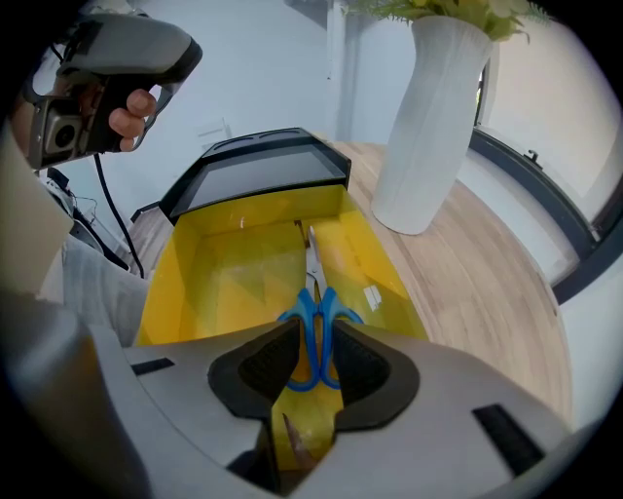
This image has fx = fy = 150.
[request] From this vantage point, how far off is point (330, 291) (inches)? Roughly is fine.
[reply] 5 inches
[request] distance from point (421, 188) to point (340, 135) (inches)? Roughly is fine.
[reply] 54 inches
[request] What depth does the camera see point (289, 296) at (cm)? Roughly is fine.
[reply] 13 centimeters
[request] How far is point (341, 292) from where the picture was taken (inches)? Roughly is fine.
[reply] 5 inches
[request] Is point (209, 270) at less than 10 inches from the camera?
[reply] yes
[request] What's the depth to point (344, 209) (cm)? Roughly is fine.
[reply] 17 centimeters
